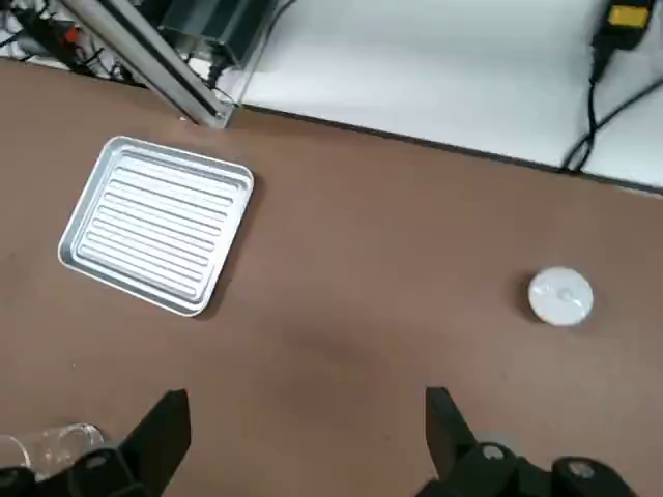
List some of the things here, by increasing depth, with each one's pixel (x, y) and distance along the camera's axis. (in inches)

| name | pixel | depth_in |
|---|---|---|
| white round lid | [559, 296] | 13.8 |
| black power adapter | [623, 25] | 15.8 |
| clear plastic cup | [48, 452] | 19.0 |
| silver metal tray | [155, 224] | 20.9 |

